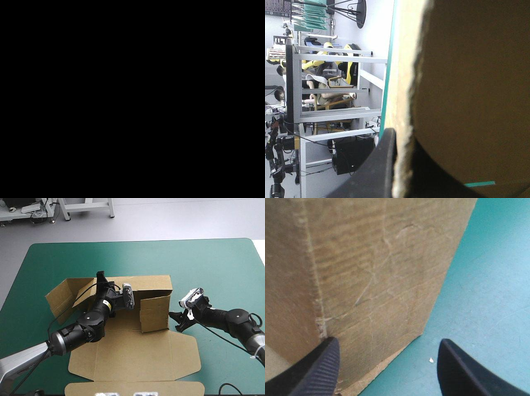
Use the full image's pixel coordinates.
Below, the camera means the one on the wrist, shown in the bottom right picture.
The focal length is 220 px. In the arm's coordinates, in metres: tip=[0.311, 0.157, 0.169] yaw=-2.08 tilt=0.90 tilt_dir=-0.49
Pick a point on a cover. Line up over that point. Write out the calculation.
Cover: pixel (386, 283)
Spot straight below the gripper: (388, 383)
Offset right in the image ≈ -0.002 m
Offset up in the image ≈ 0.034 m
Image right, in the arm's axes = (cos(yaw), sin(yaw)) = (cos(-2.08), sin(-2.08)) = (-0.487, -0.873)
Image up, in the arm's axes = (-sin(yaw), cos(yaw)) = (0.873, -0.487)
Move = offset right · image right + offset up · image up = -0.002 · (-0.487, -0.873) + 0.034 · (0.873, -0.487) = (0.031, -0.015) m
Target = tip + move = (0.311, 0.157) + (0.031, -0.015) = (0.342, 0.142) m
Length of the move = √(0.031² + (-0.015)²) = 0.034 m
Lined up to begin with (within 0.02 m)? 0.034 ≥ 0.02, so no
